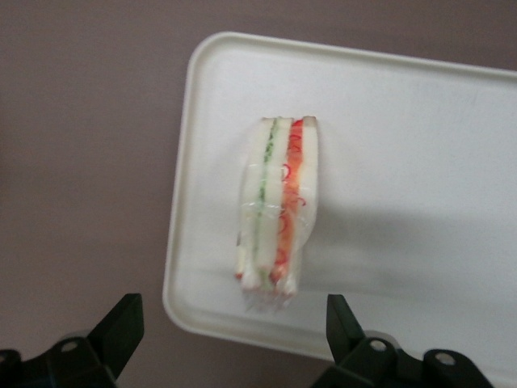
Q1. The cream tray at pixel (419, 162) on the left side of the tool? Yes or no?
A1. No.

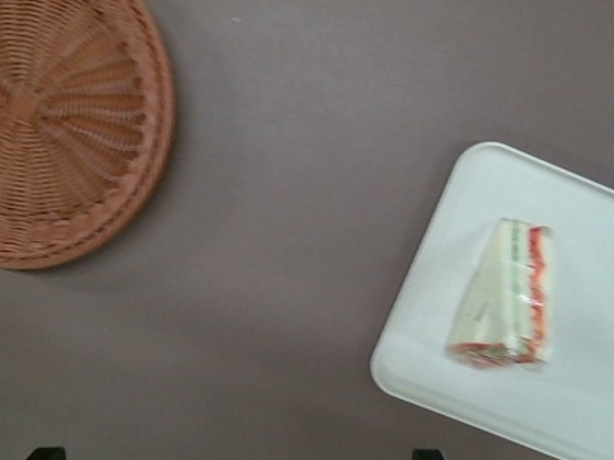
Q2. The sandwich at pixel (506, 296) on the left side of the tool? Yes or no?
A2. No.

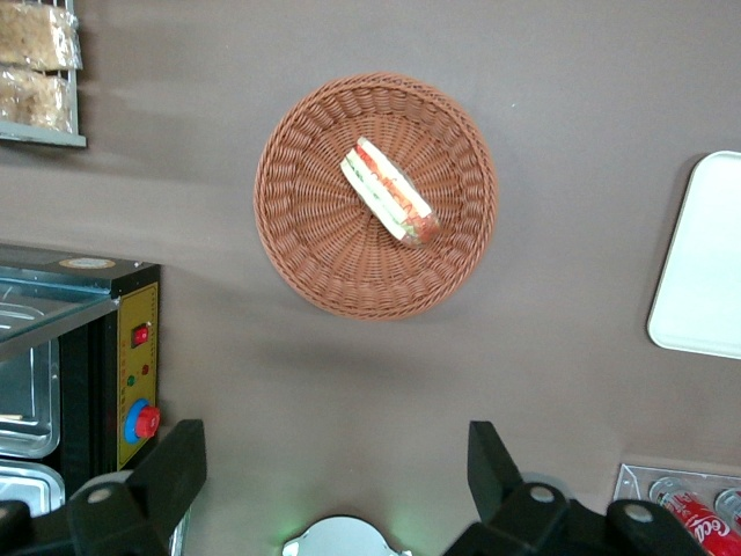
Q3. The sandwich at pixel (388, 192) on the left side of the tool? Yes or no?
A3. No.

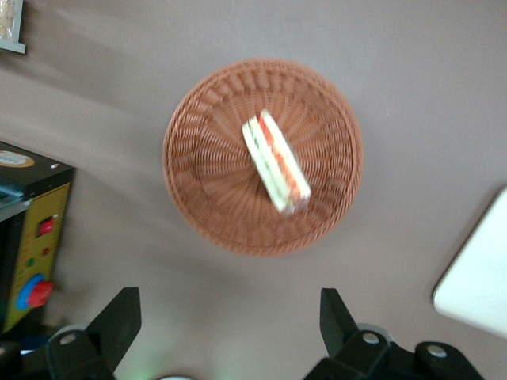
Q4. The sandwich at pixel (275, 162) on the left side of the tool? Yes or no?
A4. No.

